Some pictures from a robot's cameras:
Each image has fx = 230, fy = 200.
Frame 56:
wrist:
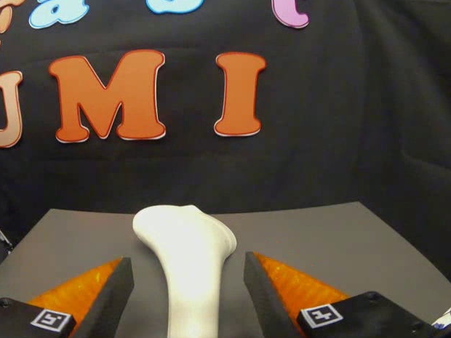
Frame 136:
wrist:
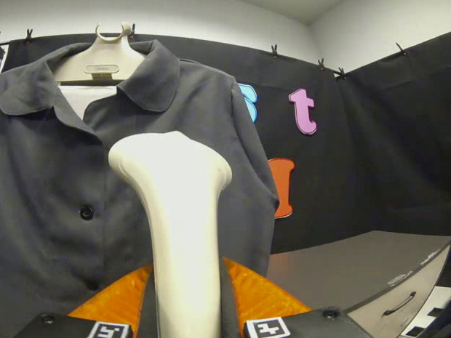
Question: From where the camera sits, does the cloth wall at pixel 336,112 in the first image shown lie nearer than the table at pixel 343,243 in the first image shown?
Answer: No.

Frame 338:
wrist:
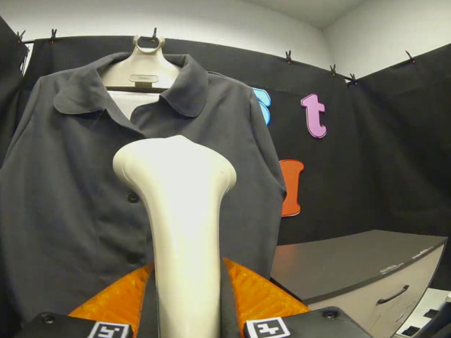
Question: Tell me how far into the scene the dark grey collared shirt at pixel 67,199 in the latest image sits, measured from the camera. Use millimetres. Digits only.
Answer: 263

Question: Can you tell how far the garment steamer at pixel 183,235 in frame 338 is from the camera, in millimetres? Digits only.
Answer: 117

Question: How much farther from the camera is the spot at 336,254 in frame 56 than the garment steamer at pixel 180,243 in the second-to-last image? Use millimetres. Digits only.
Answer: 105

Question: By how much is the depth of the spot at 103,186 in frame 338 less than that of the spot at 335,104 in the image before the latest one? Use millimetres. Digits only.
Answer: 1140

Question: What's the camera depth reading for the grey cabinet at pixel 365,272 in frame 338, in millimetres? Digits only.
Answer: 358

